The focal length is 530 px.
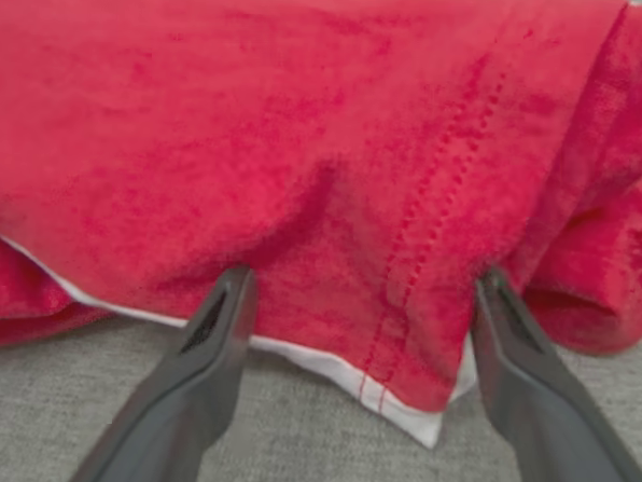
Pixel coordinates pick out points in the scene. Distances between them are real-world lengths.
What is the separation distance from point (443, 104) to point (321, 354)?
0.175ft

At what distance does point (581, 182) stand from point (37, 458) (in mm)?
120

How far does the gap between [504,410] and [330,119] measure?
56 mm

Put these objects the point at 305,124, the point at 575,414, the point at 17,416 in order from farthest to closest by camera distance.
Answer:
1. the point at 17,416
2. the point at 305,124
3. the point at 575,414

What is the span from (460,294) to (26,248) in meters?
0.082

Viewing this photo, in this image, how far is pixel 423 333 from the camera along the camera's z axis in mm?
95

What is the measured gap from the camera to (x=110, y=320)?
0.445 feet

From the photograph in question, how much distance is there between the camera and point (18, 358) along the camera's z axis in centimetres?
13.3

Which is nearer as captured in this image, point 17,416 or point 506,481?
point 506,481

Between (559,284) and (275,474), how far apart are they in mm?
66

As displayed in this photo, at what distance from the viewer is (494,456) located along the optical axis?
0.343 ft

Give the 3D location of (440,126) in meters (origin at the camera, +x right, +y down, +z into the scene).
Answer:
(0.020, -0.019, 0.089)

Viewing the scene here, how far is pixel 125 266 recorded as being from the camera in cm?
10.1

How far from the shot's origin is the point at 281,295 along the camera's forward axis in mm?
104

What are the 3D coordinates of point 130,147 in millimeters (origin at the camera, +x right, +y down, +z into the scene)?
(-37, -18, 105)

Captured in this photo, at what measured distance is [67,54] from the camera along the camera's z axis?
4.58 inches

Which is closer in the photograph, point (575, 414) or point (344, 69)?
point (575, 414)

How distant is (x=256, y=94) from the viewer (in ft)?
0.334

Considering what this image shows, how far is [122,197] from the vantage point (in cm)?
10.3

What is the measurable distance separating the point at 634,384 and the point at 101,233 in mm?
111

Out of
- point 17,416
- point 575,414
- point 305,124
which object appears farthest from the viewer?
point 17,416

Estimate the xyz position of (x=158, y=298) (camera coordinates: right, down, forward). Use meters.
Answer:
(-0.030, 0.010, 0.103)

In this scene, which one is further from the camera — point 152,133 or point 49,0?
point 49,0
